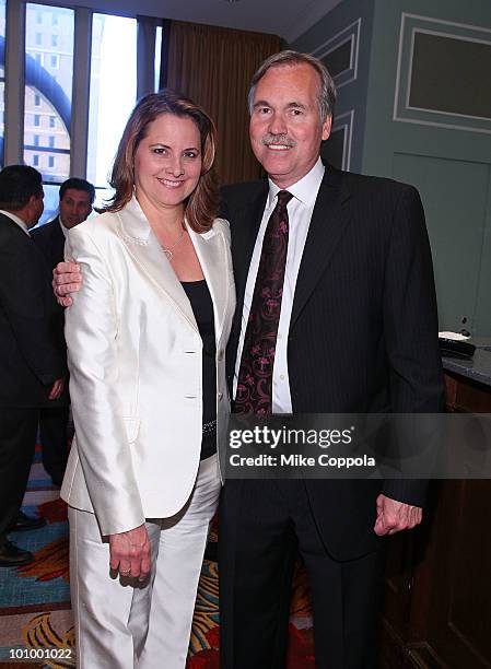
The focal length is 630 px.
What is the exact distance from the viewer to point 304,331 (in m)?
1.58

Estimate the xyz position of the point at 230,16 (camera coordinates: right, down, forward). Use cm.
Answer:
(-14, -292, 582)

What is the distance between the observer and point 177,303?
1.50 meters

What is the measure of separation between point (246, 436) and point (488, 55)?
419 cm

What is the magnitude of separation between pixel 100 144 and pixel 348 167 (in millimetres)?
2669

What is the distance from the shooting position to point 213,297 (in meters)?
1.62

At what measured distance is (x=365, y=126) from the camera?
454cm

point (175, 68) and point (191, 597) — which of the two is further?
point (175, 68)

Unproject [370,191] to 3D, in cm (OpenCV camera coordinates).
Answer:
(32, -36, 160)

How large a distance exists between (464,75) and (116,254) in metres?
4.08

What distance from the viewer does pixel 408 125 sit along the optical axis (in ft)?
15.1

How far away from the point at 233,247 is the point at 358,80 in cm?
336

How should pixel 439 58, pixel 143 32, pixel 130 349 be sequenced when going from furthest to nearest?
pixel 143 32, pixel 439 58, pixel 130 349

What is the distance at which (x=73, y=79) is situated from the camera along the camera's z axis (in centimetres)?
606

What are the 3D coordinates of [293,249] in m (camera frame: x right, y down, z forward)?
(0.13, -0.22, 1.66)

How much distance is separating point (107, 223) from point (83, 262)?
13 cm

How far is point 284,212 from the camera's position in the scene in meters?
1.69

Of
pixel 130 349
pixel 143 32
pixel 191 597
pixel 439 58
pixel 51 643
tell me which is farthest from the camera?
pixel 143 32

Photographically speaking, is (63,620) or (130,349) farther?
(63,620)

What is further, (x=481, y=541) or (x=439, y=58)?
(x=439, y=58)

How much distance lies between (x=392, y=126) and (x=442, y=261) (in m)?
1.10

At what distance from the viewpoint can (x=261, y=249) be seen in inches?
67.9

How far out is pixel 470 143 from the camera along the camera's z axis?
4770 mm
